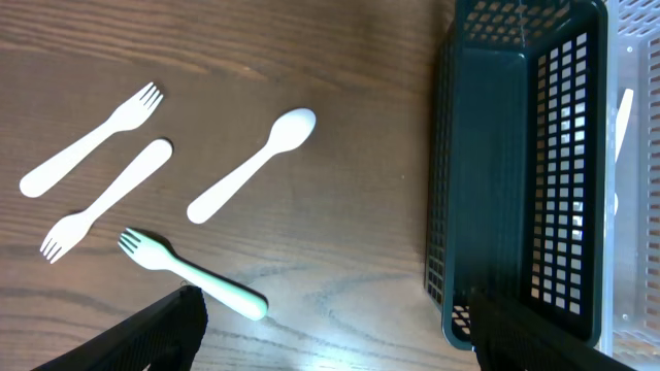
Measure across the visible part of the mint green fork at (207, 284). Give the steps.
True size ≈ 15.9 cm
Opposite edges: (120, 238), (264, 315)
Size in pixels = sqrt((264 - 120)^2 + (315 - 238)^2) = 163 px
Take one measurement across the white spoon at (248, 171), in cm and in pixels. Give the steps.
True size ≈ 16.0 cm
Opposite edges: (195, 223), (311, 110)
Size in pixels = sqrt((311 - 195)^2 + (223 - 110)^2) = 162 px
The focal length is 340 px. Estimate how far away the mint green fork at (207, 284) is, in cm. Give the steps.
Distance from the camera = focal length * true size / size in pixels = 340 * 15.9 / 163 = 33.2 cm
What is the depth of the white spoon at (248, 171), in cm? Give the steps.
Distance from the camera = focal length * true size / size in pixels = 340 * 16.0 / 162 = 33.6 cm
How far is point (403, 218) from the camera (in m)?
0.343
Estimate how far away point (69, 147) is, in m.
0.323
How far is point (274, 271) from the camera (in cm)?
33.3
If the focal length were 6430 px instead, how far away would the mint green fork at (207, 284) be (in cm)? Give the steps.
Distance from the camera = focal length * true size / size in pixels = 6430 * 15.9 / 163 = 627.2 cm
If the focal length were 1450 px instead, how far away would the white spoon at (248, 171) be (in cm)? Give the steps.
Distance from the camera = focal length * true size / size in pixels = 1450 * 16.0 / 162 = 143.2 cm
